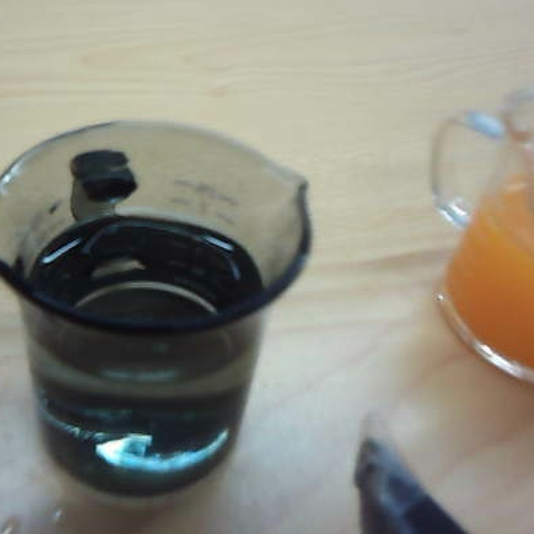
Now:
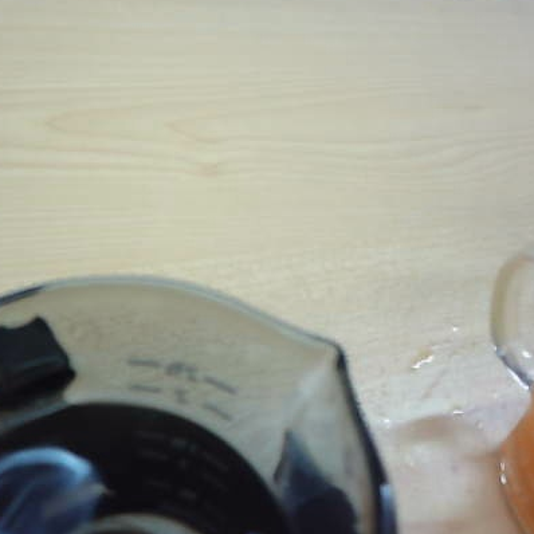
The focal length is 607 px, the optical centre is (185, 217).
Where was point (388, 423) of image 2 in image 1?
[352, 261]
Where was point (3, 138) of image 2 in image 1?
[46, 74]
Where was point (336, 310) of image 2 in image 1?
[318, 189]
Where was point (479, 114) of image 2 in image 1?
[465, 37]
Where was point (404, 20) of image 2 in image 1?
out of view
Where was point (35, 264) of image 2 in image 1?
hidden
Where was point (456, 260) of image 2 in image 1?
[425, 152]
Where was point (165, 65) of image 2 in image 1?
[180, 9]
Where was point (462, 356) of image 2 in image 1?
[419, 218]
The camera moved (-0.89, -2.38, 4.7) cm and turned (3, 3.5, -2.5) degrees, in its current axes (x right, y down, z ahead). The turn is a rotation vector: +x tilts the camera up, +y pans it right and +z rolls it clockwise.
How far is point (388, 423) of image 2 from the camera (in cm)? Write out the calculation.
Match in image 1: (352, 261)
Lens distortion: small
With the camera's turn undone = (352, 261) rotated by (-3, -3.5, 2.5) degrees = (311, 299)
Shift in y = 299 − 423 = -124 px
Pixels from centre = 299 − 217 = 82 px
Depth = (focal length × move down − pixels from centre × move ahead) / shift = (607 × (-2.38) − 82 × 4.7) / (-124) = (-1444.66 − 385.4) / (-124) = -1830.06 / (-124) = 14.8 cm
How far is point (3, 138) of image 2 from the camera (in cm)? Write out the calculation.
Match in image 1: (46, 74)
Lens distortion: small
With the camera's turn undone = (46, 74) rotated by (-3, -3.5, 2.5) degrees = (14, 98)
Shift in y = 98 − 138 = -40 px
Pixels from centre = 98 − 217 = -119 px
Depth = (focal length × move down − pixels from centre × move ahead) / shift = (607 × (-2.38) − (-119) × 4.7) / (-40) = (-1444.66 − (-559.3)) / (-40) = -885.36 / (-40) = 22.1 cm
